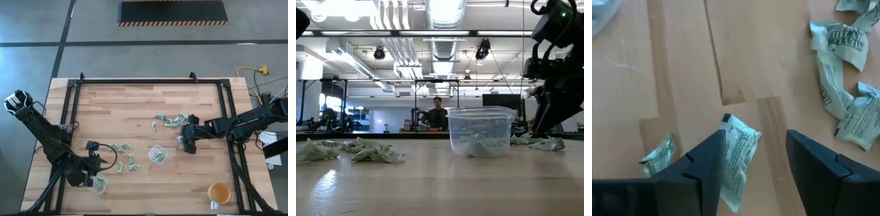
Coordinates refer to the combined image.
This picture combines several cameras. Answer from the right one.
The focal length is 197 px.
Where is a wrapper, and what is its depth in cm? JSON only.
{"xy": [735, 159], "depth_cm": 12.2}
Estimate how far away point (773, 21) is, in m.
0.157
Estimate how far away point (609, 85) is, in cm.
13.2
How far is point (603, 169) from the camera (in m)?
0.121
